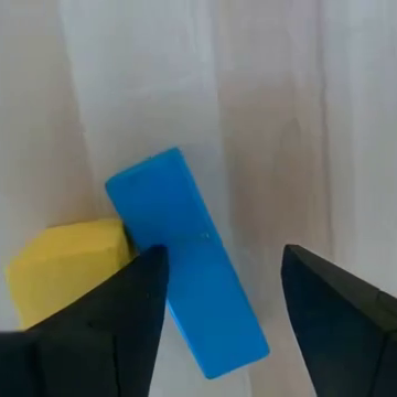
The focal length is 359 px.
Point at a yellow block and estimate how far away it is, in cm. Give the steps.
Pixel: (67, 280)
Edge pixels: (10, 294), (123, 228)
Apparent size = √((123 - 10)² + (294 - 228)²) = 131 px
True size ≈ 3.4 cm
Distance = focal length × true size / apparent size = 359 × 3.4 / 131 = 9.3 cm
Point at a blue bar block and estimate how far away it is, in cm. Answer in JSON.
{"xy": [184, 261], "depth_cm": 10.7}
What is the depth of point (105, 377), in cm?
5.5
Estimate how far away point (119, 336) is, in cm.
6.1
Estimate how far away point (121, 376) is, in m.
0.06
